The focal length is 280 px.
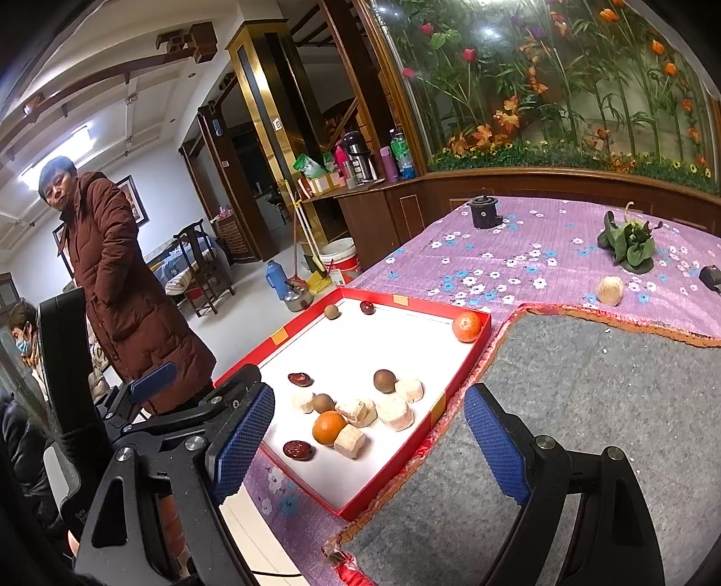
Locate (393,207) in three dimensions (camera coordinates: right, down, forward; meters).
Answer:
(0.153, -0.615, 1.584)

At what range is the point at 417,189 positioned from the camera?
4.992ft

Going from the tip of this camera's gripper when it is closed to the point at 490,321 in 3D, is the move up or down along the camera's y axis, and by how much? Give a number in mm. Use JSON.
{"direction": "up", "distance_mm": 23}

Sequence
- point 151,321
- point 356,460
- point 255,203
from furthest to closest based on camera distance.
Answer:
point 255,203 > point 151,321 > point 356,460

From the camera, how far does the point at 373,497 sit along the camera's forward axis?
7.10 inches

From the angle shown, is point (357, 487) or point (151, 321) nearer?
point (357, 487)

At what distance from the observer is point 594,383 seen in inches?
7.68

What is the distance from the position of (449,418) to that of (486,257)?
1.075ft

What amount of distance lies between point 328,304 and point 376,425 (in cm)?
24.9

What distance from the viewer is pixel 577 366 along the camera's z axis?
0.218m

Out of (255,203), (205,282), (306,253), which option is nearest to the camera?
(306,253)

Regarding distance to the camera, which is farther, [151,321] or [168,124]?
[168,124]

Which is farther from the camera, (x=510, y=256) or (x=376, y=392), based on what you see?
(x=510, y=256)

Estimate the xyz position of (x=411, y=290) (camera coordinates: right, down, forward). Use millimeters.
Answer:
(71, -32, 447)

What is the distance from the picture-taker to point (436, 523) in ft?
0.511

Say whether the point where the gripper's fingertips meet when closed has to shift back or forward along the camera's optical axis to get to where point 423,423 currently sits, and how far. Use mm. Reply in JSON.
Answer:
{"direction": "forward", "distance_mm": 81}

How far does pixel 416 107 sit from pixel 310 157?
1074 mm

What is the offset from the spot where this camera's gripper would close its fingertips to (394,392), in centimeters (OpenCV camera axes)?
(2.7, 4.8, 14.6)

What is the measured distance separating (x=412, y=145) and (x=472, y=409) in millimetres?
1630

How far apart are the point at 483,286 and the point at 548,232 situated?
24.3 centimetres

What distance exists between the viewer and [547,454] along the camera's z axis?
0.064m

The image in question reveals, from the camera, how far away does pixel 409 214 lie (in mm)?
1611

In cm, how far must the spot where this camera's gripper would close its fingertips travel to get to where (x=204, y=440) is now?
7.9

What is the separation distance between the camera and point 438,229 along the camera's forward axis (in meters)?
0.608

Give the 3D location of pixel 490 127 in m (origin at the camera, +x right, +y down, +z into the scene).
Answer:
(0.622, -0.924, 1.081)

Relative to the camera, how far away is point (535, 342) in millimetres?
264

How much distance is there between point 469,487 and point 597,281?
1.125 ft
